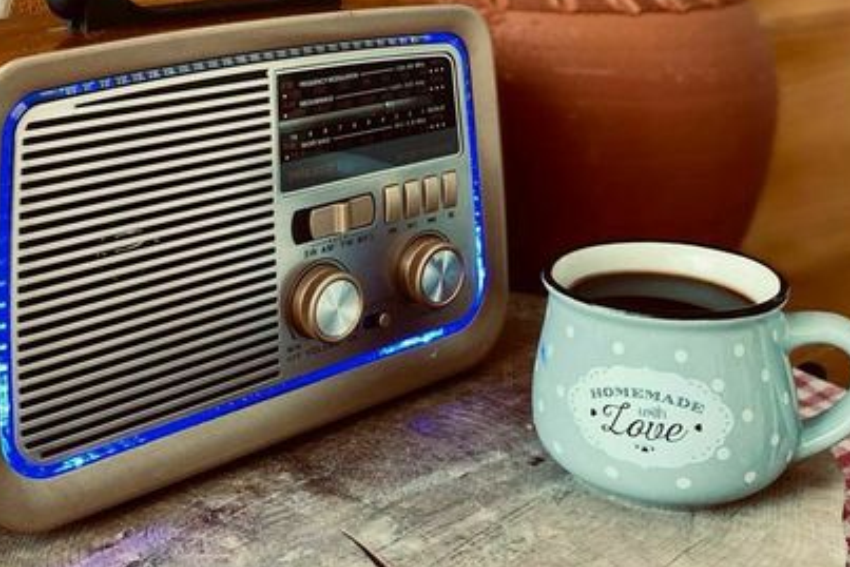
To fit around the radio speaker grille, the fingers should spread 0.096 metres.
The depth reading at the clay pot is 0.817 metres.
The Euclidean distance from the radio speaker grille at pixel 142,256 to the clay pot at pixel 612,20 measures 0.296 metres.
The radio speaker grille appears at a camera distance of 0.611 metres.
